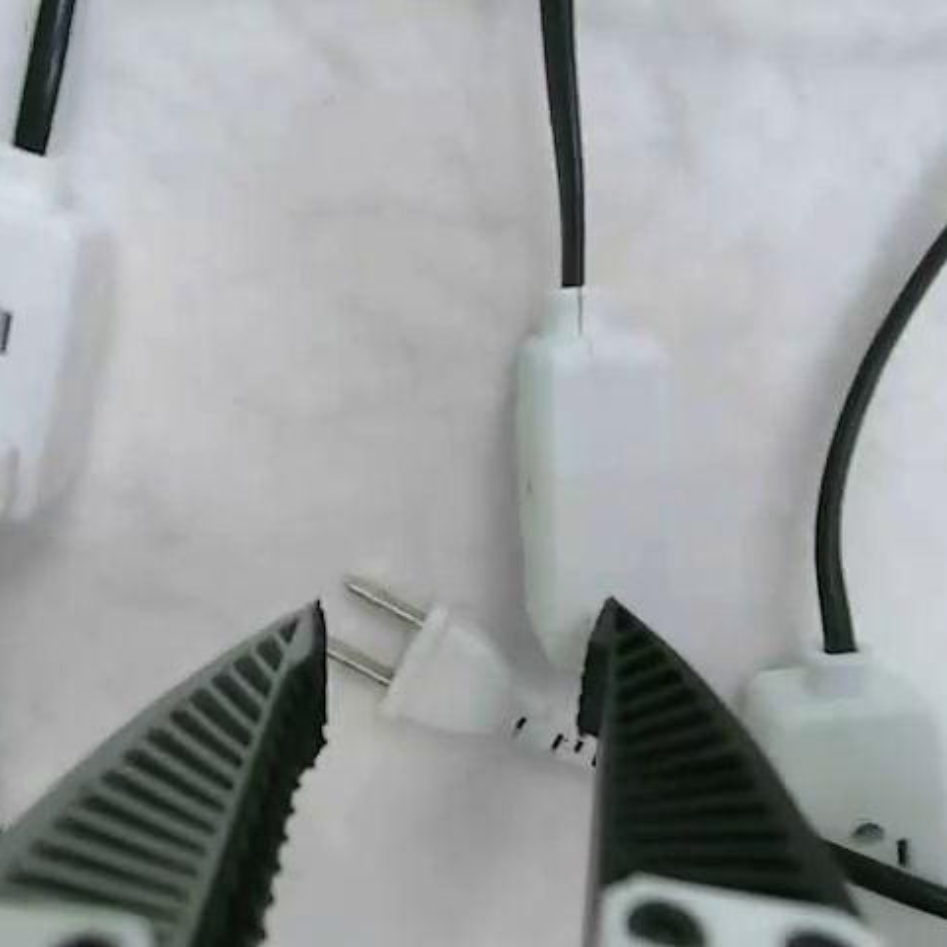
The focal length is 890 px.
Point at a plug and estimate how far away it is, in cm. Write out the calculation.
Position in the image: (845, 730)
Endpoints: (803, 663), (941, 875)
Size in the image = sqrt((941 - 803)**2 + (875 - 663)**2) = 253 px
Physical size ~ 5.1 cm
Distance = focal length * physical size / size in the image = 890 * 5.1 / 253 = 17.9 cm
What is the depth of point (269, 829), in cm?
9.7
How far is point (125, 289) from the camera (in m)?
0.159
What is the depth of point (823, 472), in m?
0.163
